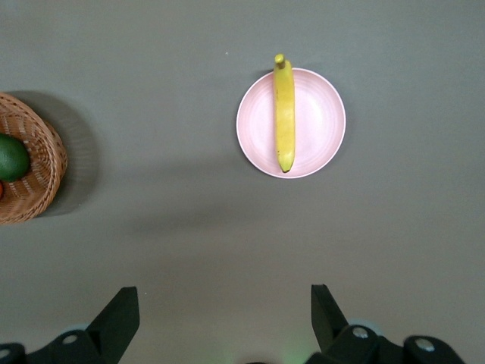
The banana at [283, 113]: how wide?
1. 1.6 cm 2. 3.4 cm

2

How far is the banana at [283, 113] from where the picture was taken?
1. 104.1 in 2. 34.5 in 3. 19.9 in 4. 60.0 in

3

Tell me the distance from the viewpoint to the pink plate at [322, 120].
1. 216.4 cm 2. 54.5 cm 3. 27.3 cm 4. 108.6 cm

2

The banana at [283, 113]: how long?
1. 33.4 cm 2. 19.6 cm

2

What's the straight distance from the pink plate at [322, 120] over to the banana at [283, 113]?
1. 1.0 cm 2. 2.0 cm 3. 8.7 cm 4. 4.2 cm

3

